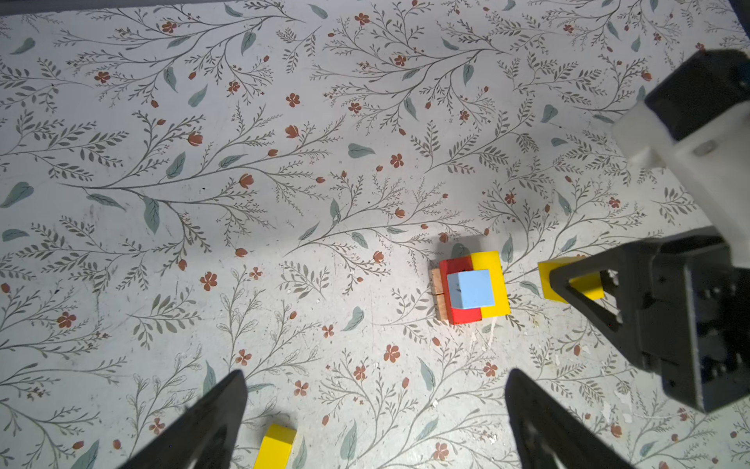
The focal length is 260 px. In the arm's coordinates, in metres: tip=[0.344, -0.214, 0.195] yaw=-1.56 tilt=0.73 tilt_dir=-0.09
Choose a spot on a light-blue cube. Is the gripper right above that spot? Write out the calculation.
Light-blue cube: pixel (470, 285)
Spot straight below the gripper: (357, 336)
Gap right in the image ≈ 0.095 m
Gap up in the image ≈ 0.043 m
Image right, in the arm's axes = (cos(yaw), sin(yaw)) = (cos(-1.56), sin(-1.56)) = (0.011, -1.000)
Image up, in the arm's axes = (-sin(yaw), cos(yaw)) = (1.000, 0.011)
Move = gap right × image right + gap up × image up = 0.095 × (0.011, -1.000) + 0.043 × (1.000, 0.011) = (0.044, -0.095) m
Goal = tip + move = (0.344, -0.214) + (0.044, -0.095) = (0.388, -0.309) m
Distance to move = √(0.044² + (-0.095)²) = 0.105 m
Lined up (within 0.02 m)? 0.105 ≥ 0.02, so no
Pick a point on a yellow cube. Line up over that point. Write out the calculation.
Yellow cube: pixel (592, 287)
Spot straight below the gripper: (357, 336)
Gap right in the image ≈ 0.181 m
Gap up in the image ≈ 0.039 m
Image right, in the arm's axes = (cos(yaw), sin(yaw)) = (cos(-1.56), sin(-1.56)) = (0.011, -1.000)
Image up, in the arm's axes = (-sin(yaw), cos(yaw)) = (1.000, 0.011)
Move = gap right × image right + gap up × image up = 0.181 × (0.011, -1.000) + 0.039 × (1.000, 0.011) = (0.041, -0.181) m
Goal = tip + move = (0.344, -0.214) + (0.041, -0.181) = (0.385, -0.395) m
Distance to move = √(0.041² + (-0.181)²) = 0.186 m
Already lined up (within 0.02 m)? 0.186 ≥ 0.02, so no
